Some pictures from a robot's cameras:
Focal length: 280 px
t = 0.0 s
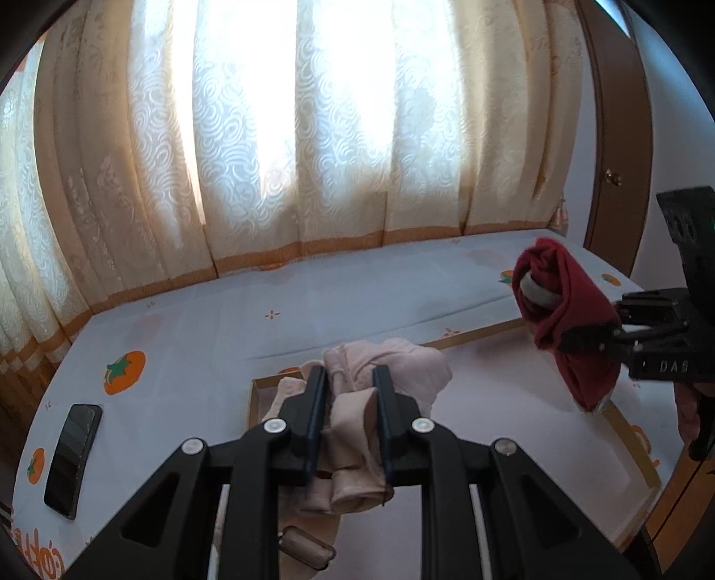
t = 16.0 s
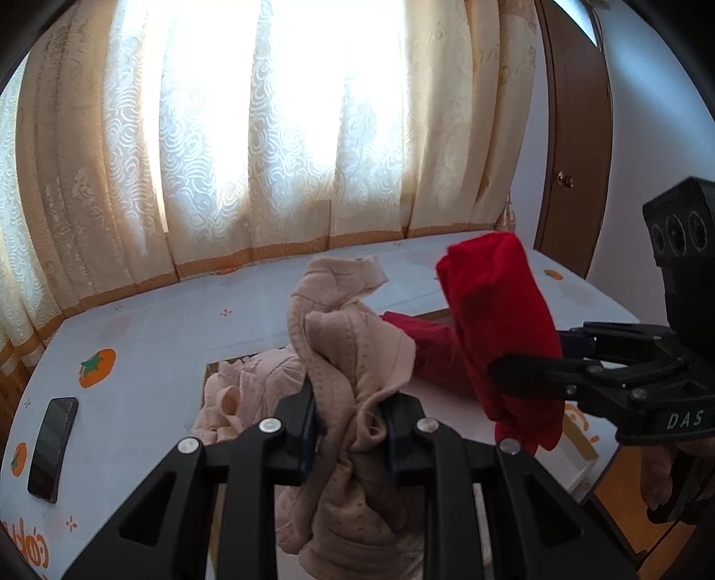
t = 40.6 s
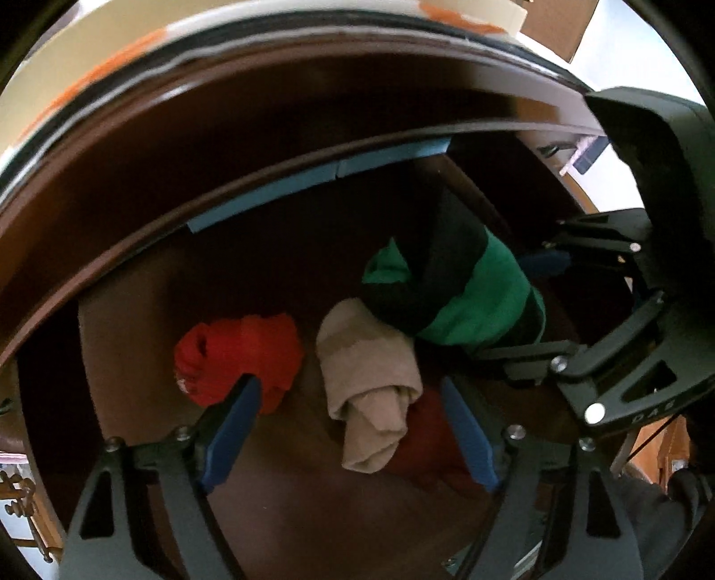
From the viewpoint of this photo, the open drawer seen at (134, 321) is 18.3 centimetres away.
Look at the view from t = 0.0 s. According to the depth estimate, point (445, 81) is 33.3 centimetres from the camera.
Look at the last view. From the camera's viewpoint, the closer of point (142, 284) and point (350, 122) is point (350, 122).
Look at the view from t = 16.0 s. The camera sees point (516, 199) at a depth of 70.6 centimetres.
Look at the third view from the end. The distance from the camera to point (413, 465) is 6.6 centimetres.
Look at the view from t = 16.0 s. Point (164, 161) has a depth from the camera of 33.1 centimetres.
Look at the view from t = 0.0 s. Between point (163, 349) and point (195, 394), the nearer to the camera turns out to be point (195, 394).
